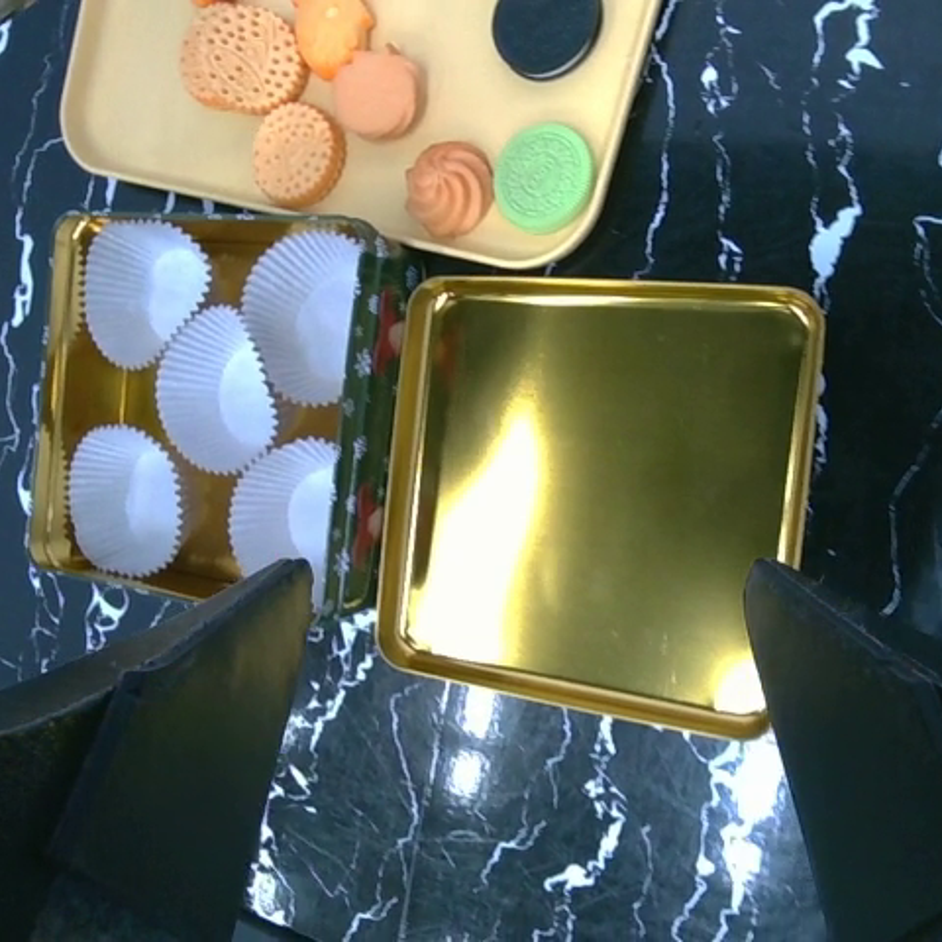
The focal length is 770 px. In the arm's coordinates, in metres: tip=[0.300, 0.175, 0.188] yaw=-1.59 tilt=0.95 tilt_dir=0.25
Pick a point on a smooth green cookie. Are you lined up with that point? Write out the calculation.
Smooth green cookie: at (546, 167)
Spot straight below the gripper: (678, 540)
Gap right in the image ≈ -0.050 m
Gap up in the image ≈ 0.155 m
Image right, in the arm's axes = (cos(yaw), sin(yaw)) = (cos(-1.59), sin(-1.59)) = (-0.019, -1.000)
Image up, in the arm's axes = (-sin(yaw), cos(yaw)) = (1.000, -0.019)
Move = gap right × image right + gap up × image up = -0.050 × (-0.019, -1.000) + 0.155 × (1.000, -0.019) = (0.156, 0.047) m
Goal = tip + move = (0.300, 0.175) + (0.156, 0.047) = (0.456, 0.222) m
Distance to move = √(0.156² + 0.047²) = 0.163 m
Lined up (within 0.02 m)? 0.163 ≥ 0.02, so no
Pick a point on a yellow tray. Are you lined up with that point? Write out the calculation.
Yellow tray: at (601, 446)
Spot straight below the gripper: (678, 540)
Gap right in the image ≈ -0.032 m
Gap up in the image ≈ 0.039 m
Image right, in the arm's axes = (cos(yaw), sin(yaw)) = (cos(-1.59), sin(-1.59)) = (-0.019, -1.000)
Image up, in the arm's axes = (-sin(yaw), cos(yaw)) = (1.000, -0.019)
Move = gap right × image right + gap up × image up = -0.032 × (-0.019, -1.000) + 0.039 × (1.000, -0.019) = (0.040, 0.031) m
Goal = tip + move = (0.300, 0.175) + (0.040, 0.031) = (0.340, 0.206) m
Distance to move = √(0.040² + 0.031²) = 0.051 m
Lined up (within 0.02 m)? 0.051 ≥ 0.02, so no
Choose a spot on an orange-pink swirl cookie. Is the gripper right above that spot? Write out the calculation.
Orange-pink swirl cookie: at (450, 177)
Spot straight below the gripper: (678, 540)
Gap right in the image ≈ -0.092 m
Gap up in the image ≈ 0.155 m
Image right, in the arm's axes = (cos(yaw), sin(yaw)) = (cos(-1.59), sin(-1.59)) = (-0.019, -1.000)
Image up, in the arm's axes = (-sin(yaw), cos(yaw)) = (1.000, -0.019)
Move = gap right × image right + gap up × image up = -0.092 × (-0.019, -1.000) + 0.155 × (1.000, -0.019) = (0.157, 0.089) m
Goal = tip + move = (0.300, 0.175) + (0.157, 0.089) = (0.457, 0.264) m
Distance to move = √(0.157² + 0.089²) = 0.180 m
Lined up (within 0.02 m)? 0.180 ≥ 0.02, so no
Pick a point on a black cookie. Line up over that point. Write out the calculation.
Black cookie: at (546, 38)
Spot straight below the gripper: (678, 540)
Gap right in the image ≈ -0.048 m
Gap up in the image ≈ 0.208 m
Image right, in the arm's axes = (cos(yaw), sin(yaw)) = (cos(-1.59), sin(-1.59)) = (-0.019, -1.000)
Image up, in the arm's axes = (-sin(yaw), cos(yaw)) = (1.000, -0.019)
Move = gap right × image right + gap up × image up = -0.048 × (-0.019, -1.000) + 0.208 × (1.000, -0.019) = (0.209, 0.044) m
Goal = tip + move = (0.300, 0.175) + (0.209, 0.044) = (0.509, 0.219) m
Distance to move = √(0.209² + 0.044²) = 0.214 m
Lined up before the move (within 0.02 m)? 0.214 ≥ 0.02, so no
